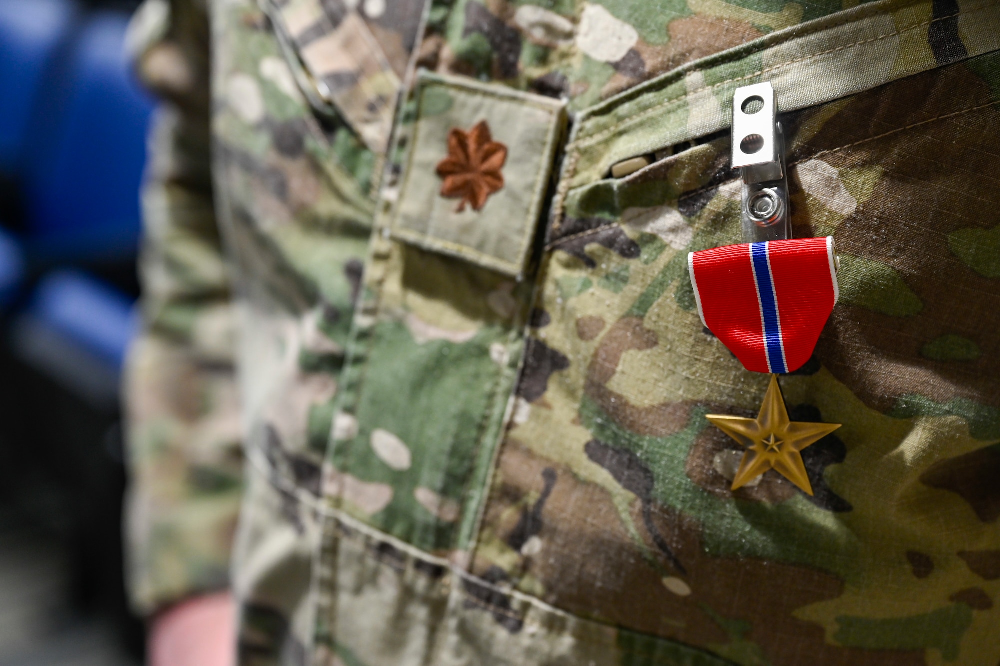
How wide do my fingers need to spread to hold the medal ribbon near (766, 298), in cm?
3.5 centimetres

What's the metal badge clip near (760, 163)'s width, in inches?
0.5 inches

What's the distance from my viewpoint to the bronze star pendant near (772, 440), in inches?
10.4 inches

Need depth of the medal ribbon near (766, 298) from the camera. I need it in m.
0.258 metres

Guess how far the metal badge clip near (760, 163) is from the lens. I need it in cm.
25.2 centimetres

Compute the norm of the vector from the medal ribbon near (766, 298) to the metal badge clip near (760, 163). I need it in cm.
3.4 centimetres

